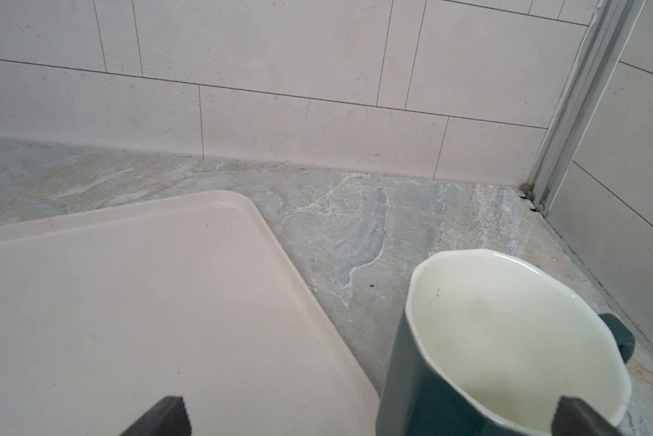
<question>Check whether the beige tray near x=24, y=331 sits less than 440mm away from the jaw tips.
(A) Yes (B) No</question>
<answer>(A)</answer>
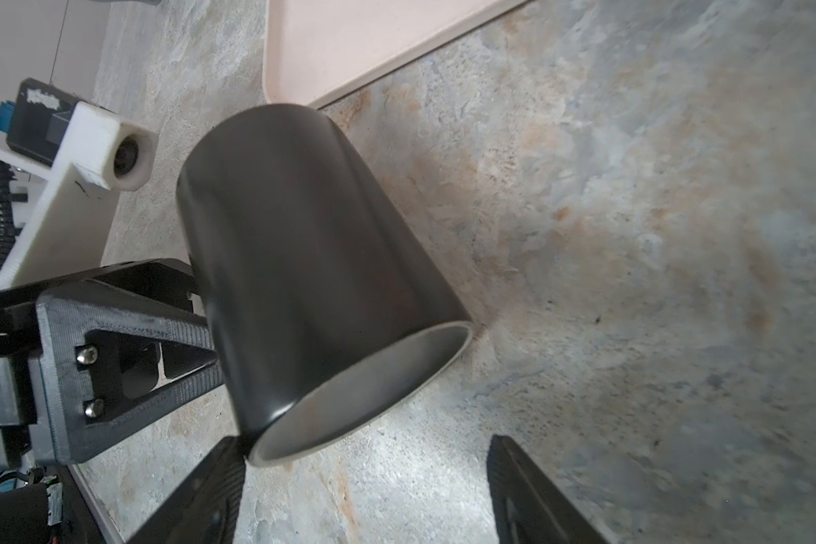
<question>Check whether the dark cylinder near x=272, y=236 sits less than 27mm away from the jaw tips.
(A) No (B) Yes</question>
<answer>(A)</answer>
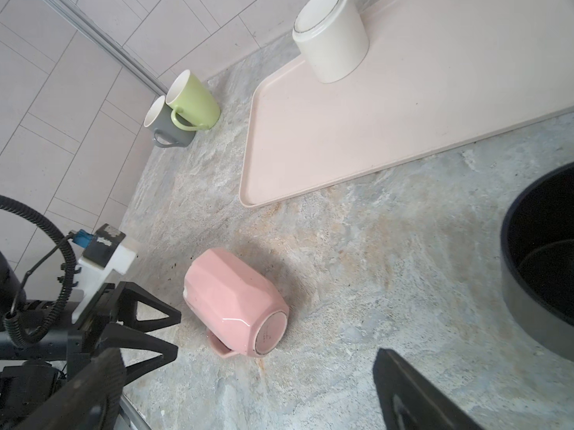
<question>Check whether the pink mug near x=235, y=301 sits less than 300mm away from the jaw tips.
(A) No (B) Yes</question>
<answer>(B)</answer>
